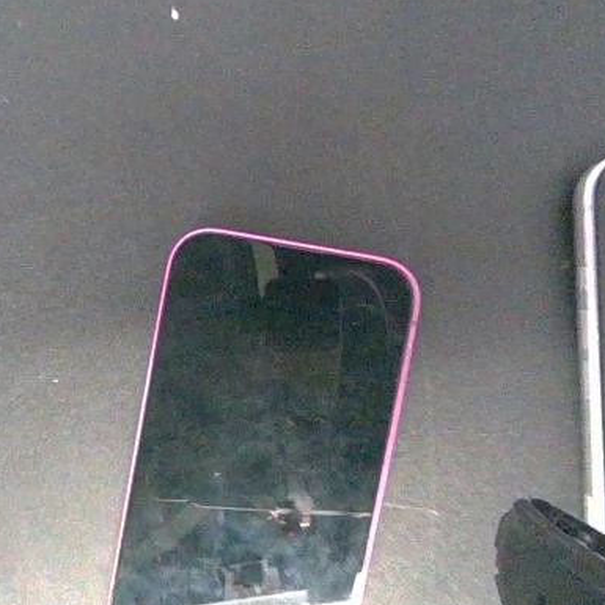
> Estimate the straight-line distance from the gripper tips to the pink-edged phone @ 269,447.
0.087 m
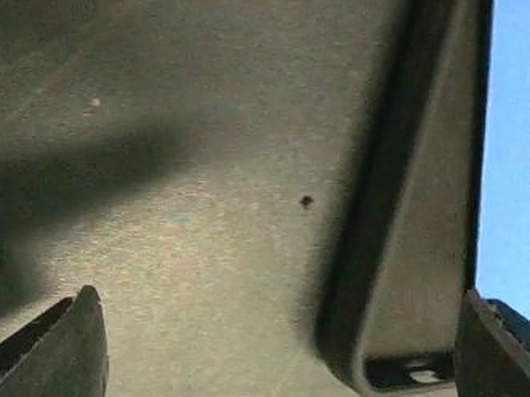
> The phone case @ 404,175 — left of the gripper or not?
no
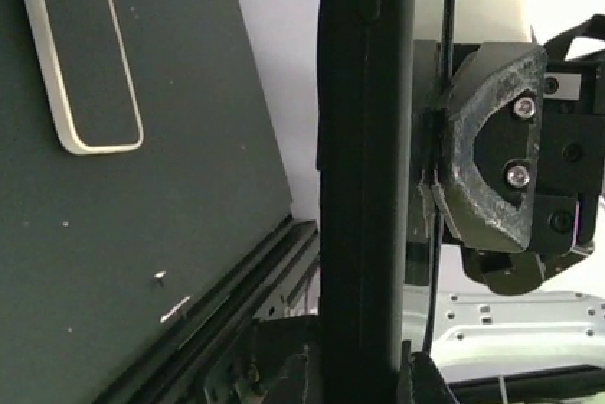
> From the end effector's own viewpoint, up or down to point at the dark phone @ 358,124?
up
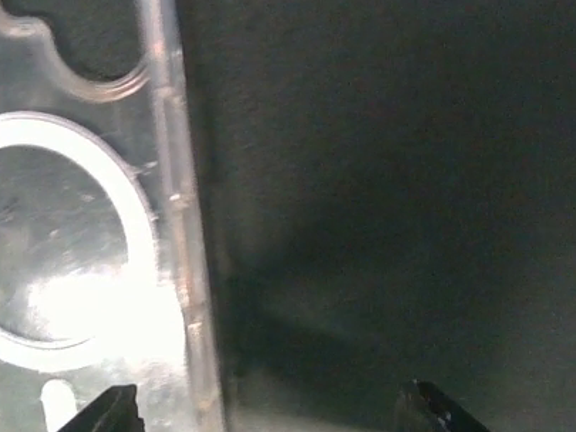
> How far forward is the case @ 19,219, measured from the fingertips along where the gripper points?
0.036 m
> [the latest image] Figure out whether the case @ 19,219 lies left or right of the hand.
left
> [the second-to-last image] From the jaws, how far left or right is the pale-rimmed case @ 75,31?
left 0.185 m
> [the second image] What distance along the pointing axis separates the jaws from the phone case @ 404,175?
0.046 m
